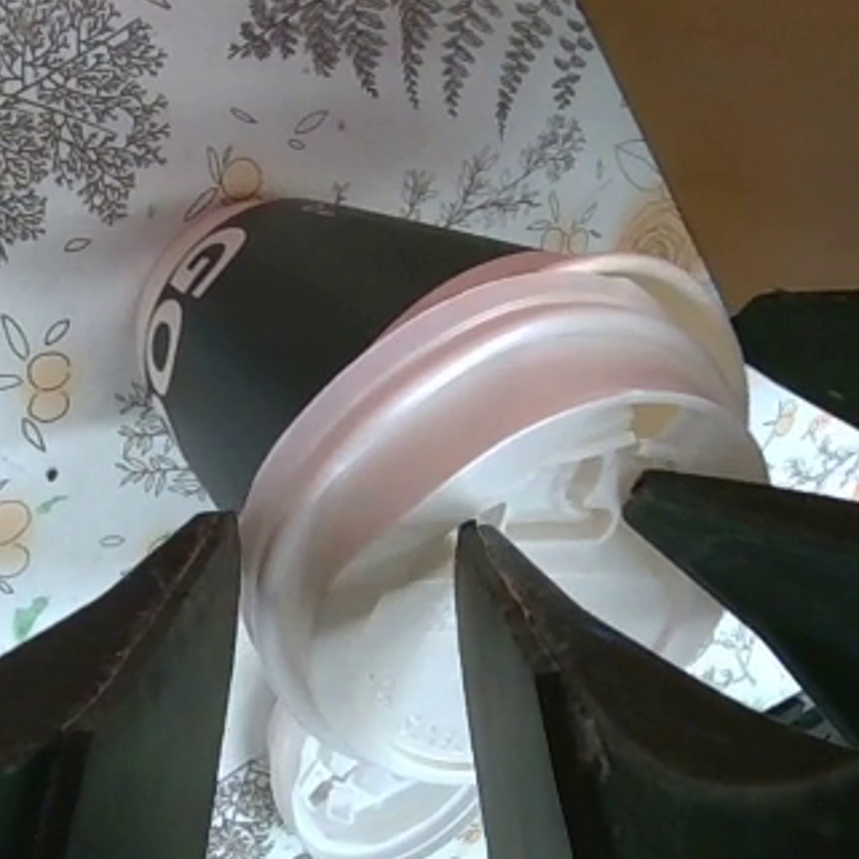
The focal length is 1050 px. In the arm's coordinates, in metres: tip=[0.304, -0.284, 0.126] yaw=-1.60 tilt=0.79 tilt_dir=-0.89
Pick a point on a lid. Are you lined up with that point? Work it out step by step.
Lid: at (362, 820)
Going straight down, the gripper lands at: (346, 543)
Gap right in the picture ≈ 0.075 m
Gap up in the picture ≈ -0.166 m
Picture right, in the arm's axes = (cos(yaw), sin(yaw)) = (cos(-1.60), sin(-1.60)) = (-0.029, -1.000)
Picture up, in the arm's axes = (-sin(yaw), cos(yaw)) = (1.000, -0.029)
Move = gap right × picture right + gap up × picture up = 0.075 × (-0.029, -1.000) + (-0.166) × (1.000, -0.029) = (-0.168, -0.070) m
Goal = tip + move = (0.304, -0.284) + (-0.168, -0.070) = (0.136, -0.354) m
Distance to move = √((-0.168)² + (-0.070)²) = 0.182 m
Lined up (within 0.02 m)? 0.182 ≥ 0.02, so no
